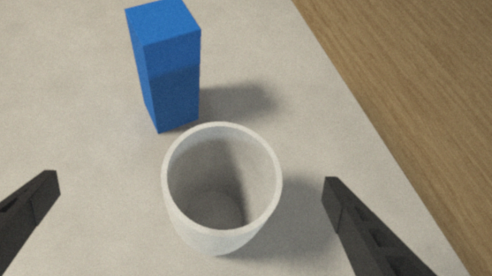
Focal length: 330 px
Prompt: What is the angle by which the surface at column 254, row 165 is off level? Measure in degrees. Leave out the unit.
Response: 89

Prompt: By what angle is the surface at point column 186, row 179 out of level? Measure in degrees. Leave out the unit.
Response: 84

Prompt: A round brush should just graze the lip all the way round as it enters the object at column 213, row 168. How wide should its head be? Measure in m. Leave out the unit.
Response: 0.082

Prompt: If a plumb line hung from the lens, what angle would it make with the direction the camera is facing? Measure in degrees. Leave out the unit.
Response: 30

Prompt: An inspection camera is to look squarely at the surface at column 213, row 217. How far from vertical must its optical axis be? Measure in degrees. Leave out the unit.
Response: 0

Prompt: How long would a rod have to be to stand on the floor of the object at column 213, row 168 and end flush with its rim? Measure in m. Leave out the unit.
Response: 0.126

